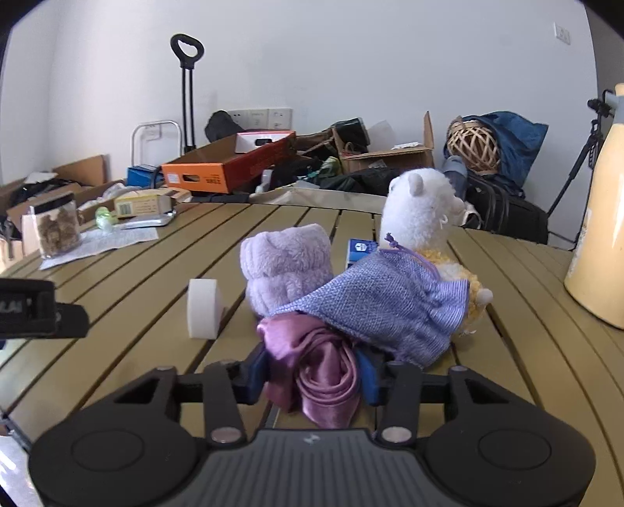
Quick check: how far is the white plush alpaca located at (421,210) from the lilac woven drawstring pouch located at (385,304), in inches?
roughly 3.3 inches
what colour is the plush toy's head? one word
White
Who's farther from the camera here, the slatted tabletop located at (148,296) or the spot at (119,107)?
the spot at (119,107)
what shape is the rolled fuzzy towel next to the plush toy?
It's a short, rounded cylinder-like bundle.
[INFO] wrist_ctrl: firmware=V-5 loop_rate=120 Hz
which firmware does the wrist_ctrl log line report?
The log line reports firmware V-5.
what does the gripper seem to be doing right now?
It seems to be picking up or handling a piece of bunched satin fabric.
